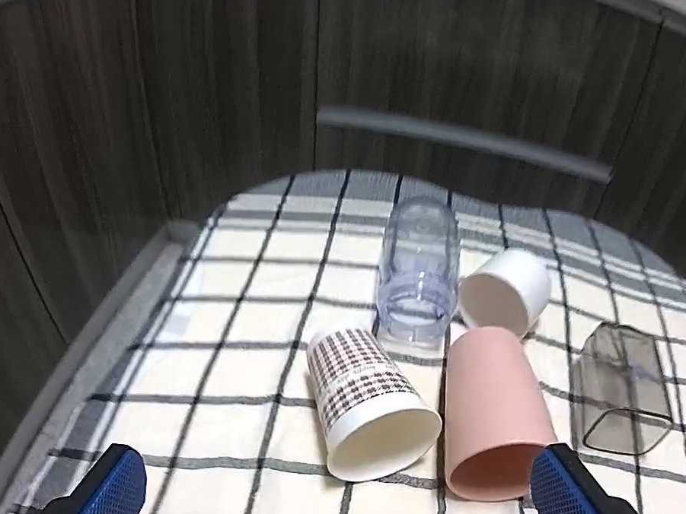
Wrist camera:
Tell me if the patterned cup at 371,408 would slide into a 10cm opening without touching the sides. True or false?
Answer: true
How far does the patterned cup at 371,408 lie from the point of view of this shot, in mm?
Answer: It's about 262mm away.
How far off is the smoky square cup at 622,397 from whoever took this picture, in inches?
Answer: Maybe 11.5in.
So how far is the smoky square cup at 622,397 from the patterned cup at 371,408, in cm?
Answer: Around 19.0cm, point to point.
